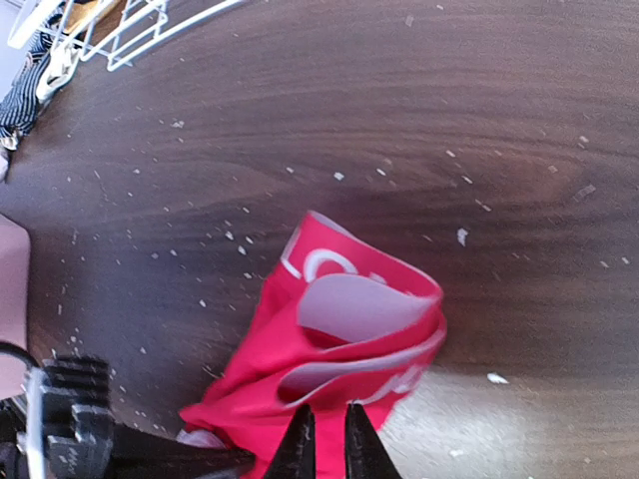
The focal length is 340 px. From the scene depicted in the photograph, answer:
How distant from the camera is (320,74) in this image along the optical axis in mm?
178

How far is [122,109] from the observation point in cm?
24.4

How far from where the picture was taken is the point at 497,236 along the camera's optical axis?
139mm

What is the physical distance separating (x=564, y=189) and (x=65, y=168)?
0.409 meters

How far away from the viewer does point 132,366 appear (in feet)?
0.704

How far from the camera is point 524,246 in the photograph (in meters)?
0.134

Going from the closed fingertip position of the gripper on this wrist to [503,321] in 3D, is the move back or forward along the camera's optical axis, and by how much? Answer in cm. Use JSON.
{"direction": "forward", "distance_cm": 4.3}

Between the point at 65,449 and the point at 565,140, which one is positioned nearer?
the point at 65,449

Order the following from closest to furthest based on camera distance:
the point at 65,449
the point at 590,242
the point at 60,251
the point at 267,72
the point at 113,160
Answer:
the point at 65,449 < the point at 590,242 < the point at 267,72 < the point at 113,160 < the point at 60,251

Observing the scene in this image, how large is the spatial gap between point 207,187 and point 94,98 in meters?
0.206

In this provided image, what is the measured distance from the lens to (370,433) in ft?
0.239

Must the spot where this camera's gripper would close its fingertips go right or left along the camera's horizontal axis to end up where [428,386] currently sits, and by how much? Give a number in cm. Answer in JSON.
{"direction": "right", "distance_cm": 4.8}

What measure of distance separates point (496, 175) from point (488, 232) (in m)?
0.027

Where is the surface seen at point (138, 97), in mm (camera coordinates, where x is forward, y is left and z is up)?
(237, 155, 117)

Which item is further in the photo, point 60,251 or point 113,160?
point 60,251

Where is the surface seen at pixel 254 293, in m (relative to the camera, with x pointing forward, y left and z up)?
(0.180, 0.038, -0.031)

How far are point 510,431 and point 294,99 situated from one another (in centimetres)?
20.9

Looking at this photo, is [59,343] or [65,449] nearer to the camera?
[65,449]

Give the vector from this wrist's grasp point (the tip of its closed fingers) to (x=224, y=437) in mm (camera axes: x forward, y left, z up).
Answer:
(70, 58, -57)

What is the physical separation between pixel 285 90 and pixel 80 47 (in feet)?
1.120

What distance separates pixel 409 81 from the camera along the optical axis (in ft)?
0.522

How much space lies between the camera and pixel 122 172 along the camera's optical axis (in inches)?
9.20

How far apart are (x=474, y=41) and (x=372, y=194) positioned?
0.334ft

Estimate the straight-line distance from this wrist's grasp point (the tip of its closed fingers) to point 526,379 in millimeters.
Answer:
99

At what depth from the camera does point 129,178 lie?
229mm

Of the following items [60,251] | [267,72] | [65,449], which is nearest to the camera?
[65,449]

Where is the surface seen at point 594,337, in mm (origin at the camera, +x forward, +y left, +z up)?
(118, -125, -46)
